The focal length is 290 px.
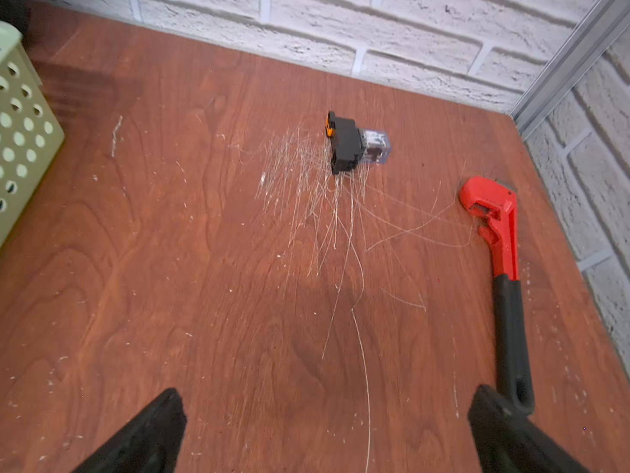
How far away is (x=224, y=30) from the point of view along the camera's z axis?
1.319 feet

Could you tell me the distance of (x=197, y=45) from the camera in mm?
390

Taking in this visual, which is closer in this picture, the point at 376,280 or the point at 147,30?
the point at 376,280

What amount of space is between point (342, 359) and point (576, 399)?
0.205m

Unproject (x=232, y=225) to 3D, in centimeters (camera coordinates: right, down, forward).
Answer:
(-7.1, -0.9, 25.7)

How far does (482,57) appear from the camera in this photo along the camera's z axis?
415 mm

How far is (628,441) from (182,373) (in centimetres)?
34.8

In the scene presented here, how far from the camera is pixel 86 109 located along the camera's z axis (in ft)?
0.984

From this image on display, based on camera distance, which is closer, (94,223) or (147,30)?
(94,223)

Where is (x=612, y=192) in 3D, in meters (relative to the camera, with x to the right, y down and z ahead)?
(0.370, -0.051, 0.338)

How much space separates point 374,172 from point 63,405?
0.980ft

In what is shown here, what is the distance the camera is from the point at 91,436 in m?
0.175

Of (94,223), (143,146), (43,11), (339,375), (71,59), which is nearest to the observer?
(339,375)

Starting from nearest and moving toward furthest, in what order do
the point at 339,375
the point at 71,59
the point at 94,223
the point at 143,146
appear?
the point at 339,375, the point at 94,223, the point at 143,146, the point at 71,59

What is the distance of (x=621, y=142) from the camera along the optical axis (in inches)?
13.20

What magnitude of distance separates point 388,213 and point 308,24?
0.274m

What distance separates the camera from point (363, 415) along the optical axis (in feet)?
0.649

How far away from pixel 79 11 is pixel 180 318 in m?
0.431

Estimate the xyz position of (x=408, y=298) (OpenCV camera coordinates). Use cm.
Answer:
(8.2, 5.0, 24.8)

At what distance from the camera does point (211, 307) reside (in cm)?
22.1

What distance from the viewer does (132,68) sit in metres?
0.345

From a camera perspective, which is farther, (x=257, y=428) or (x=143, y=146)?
(x=143, y=146)

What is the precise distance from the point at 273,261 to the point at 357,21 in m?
0.333
